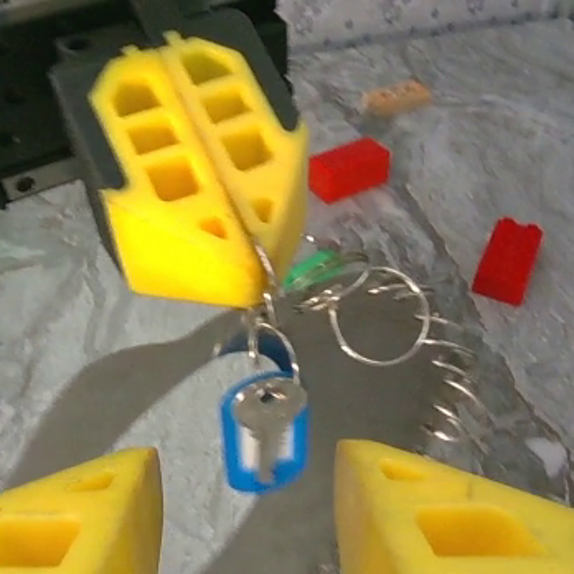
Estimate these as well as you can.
Q: Does the red block seen at (348, 169) miss out on being the more distant of it and the tiny blue-headed key seen at (264, 411) from the lens? Format: JSON
A: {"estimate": "no"}
Q: Trimming the image from the bottom edge upward, which of the tiny blue-headed key seen at (264, 411) or the red block seen at (348, 169) stays visible longer? Format: JSON
A: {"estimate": "the red block"}
Q: Moving straight at a fixed speed, which of the red block seen at (348, 169) or the tiny blue-headed key seen at (264, 411) would take the camera more seconds to touch? Format: JSON
A: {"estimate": "the red block"}
